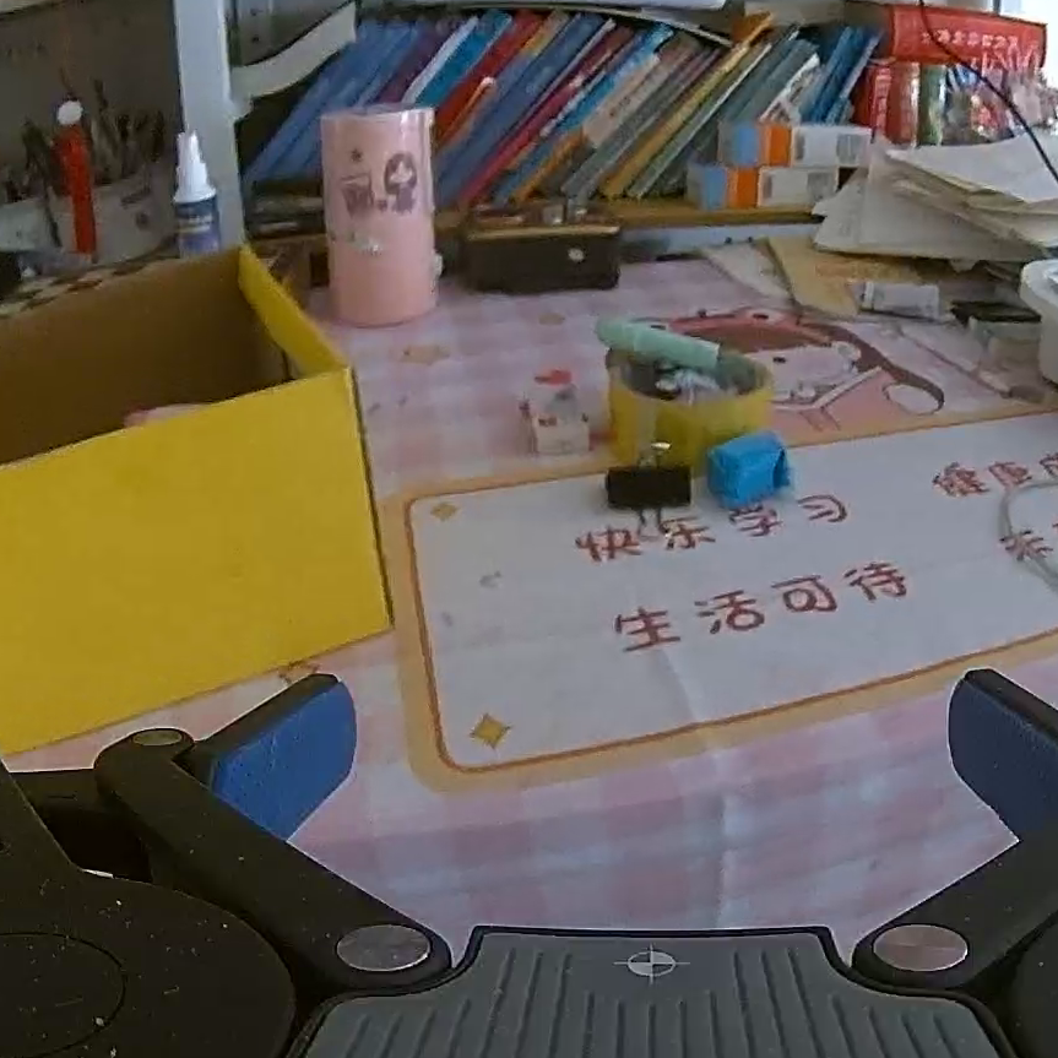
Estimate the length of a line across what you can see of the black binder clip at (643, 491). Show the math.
Real size ≈ 3.6 cm
Opposite edges: (620, 509), (679, 466)
Size in pixels = √((679 − 620)² + (509 − 466)²) = 73 px
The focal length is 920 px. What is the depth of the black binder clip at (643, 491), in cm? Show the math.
Depth = focal length × real size ÷ size in pixels = 920 × 3.6 ÷ 73 = 45.4 cm
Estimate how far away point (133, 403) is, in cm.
44.2
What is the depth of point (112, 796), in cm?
7.8
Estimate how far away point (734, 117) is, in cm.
86.0
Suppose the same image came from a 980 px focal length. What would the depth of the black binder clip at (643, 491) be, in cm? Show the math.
Depth = focal length × real size ÷ size in pixels = 980 × 3.6 ÷ 73 = 48.3 cm
